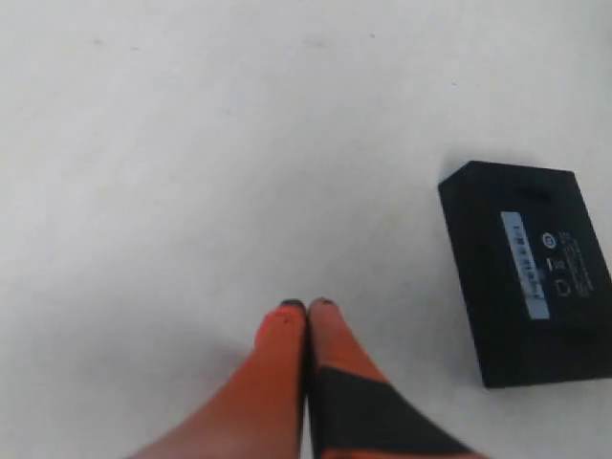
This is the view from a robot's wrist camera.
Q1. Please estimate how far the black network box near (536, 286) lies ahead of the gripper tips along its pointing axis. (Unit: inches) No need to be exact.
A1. Close to 2 inches.

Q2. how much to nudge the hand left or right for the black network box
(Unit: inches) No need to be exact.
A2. 3 inches right, more or less.

